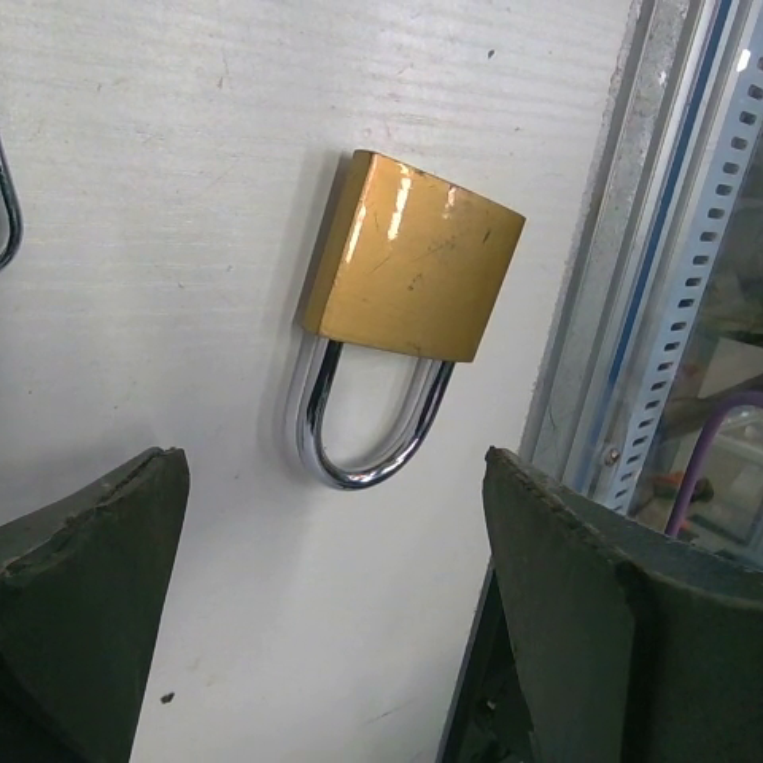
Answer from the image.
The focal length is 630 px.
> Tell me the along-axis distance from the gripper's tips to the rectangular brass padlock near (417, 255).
The rectangular brass padlock near (417, 255) is 2.3 inches ahead.
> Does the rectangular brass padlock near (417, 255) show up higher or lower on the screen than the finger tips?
The rectangular brass padlock near (417, 255) is higher in the image.
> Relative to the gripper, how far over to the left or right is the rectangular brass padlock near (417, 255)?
Maybe 0.9 inches right.
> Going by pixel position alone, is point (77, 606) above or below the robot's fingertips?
Point (77, 606) appears below the robot's fingertips in the photo.
